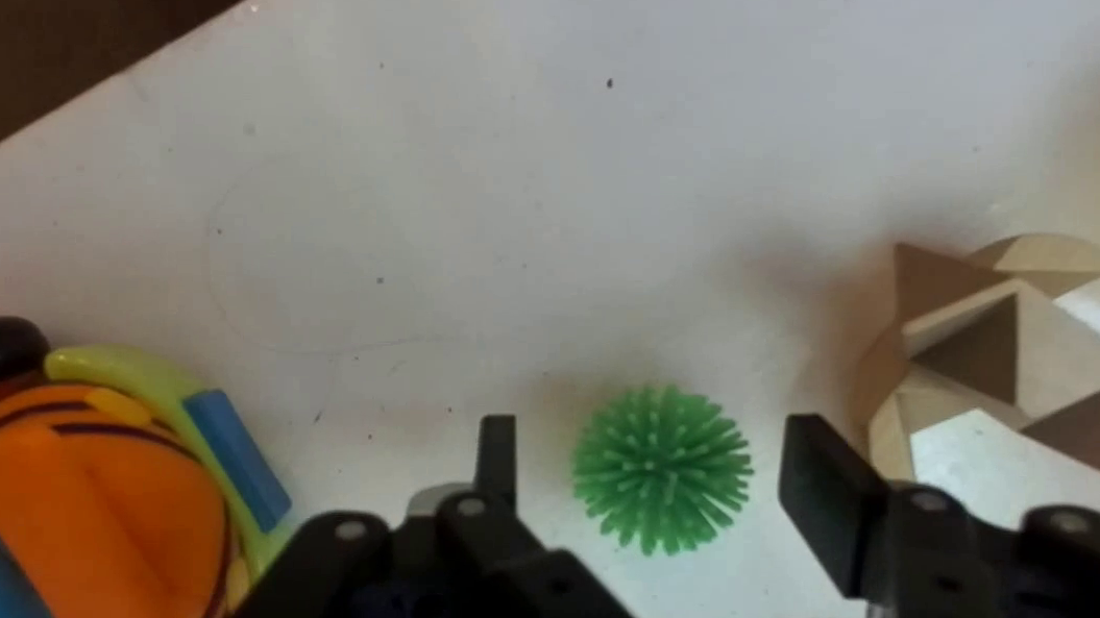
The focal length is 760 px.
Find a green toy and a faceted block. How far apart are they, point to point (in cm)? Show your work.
Green toy: pixel (662, 469), depth ≈ 16.3 cm
Faceted block: pixel (1071, 353), depth ≈ 15.1 cm
Difference across the image ≈ 8.2 cm
Depth difference = 16.3 - 15.1 = 1.2 cm
Straight-line distance = √(difference across the image² + depth difference²) = √(8.2² + 1.2²) = 8.3 cm
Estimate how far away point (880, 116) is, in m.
0.187
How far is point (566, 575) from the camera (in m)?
0.097
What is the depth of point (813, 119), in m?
0.185
